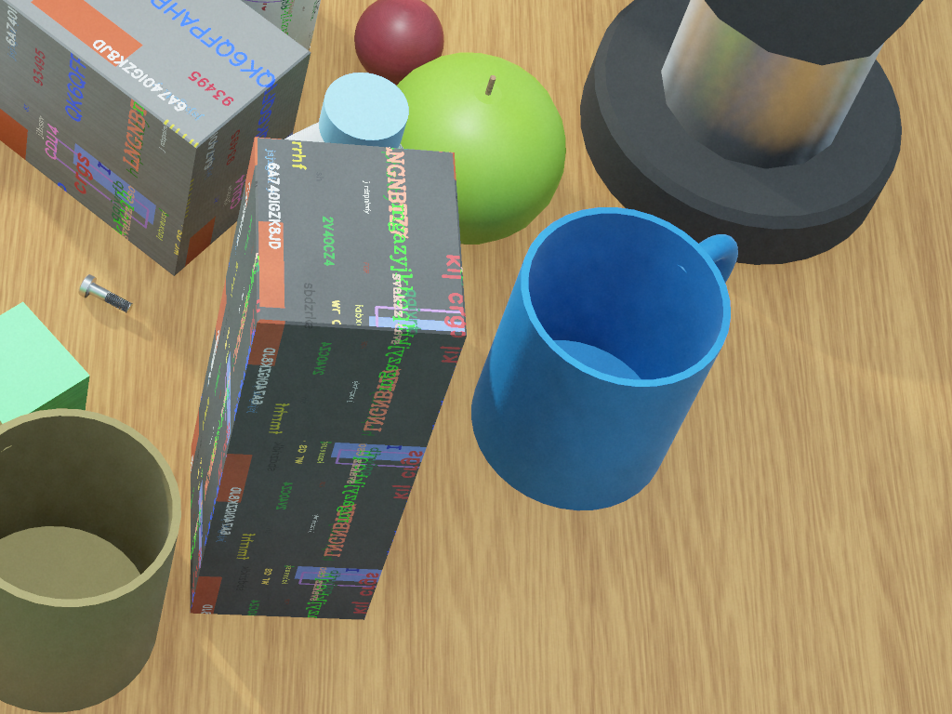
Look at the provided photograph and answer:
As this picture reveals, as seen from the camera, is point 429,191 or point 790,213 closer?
point 429,191

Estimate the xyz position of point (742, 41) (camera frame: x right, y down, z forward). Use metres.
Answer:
(0.110, -0.130, 1.009)

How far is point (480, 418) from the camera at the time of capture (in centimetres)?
99.1

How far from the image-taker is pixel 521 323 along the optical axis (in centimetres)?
92.9

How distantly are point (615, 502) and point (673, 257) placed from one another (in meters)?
0.10

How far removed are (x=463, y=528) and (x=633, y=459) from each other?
7.4 centimetres

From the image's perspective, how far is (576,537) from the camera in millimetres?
984

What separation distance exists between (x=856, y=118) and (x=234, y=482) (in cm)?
38.2

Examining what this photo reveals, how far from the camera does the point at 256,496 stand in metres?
0.86

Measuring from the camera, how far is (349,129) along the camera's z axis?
848 millimetres

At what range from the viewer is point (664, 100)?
1.07 metres

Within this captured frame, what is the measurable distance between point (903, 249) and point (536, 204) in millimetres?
188

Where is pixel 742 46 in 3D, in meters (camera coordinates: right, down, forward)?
(0.110, -0.128, 1.012)

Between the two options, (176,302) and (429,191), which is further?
(176,302)

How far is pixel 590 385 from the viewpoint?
91.7cm

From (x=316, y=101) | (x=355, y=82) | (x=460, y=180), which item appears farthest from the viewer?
(x=316, y=101)

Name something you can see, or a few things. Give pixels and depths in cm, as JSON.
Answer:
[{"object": "ball", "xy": [398, 37], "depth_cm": 106.2}, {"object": "box", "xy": [323, 376], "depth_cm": 79.4}]

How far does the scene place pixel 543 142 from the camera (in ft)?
3.31
